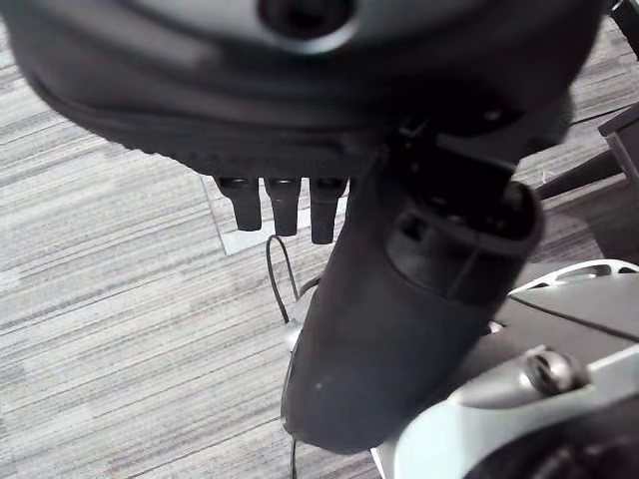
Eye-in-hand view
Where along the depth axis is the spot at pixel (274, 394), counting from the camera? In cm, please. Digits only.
55.5
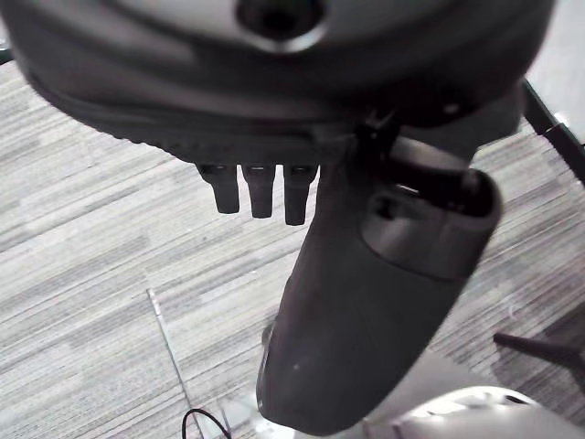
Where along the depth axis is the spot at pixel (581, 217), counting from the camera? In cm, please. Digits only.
65.2
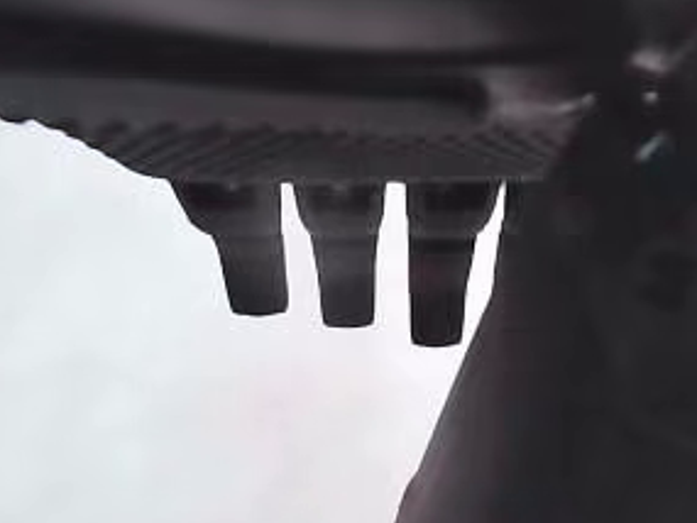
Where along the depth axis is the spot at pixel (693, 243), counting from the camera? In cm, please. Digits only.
5.4
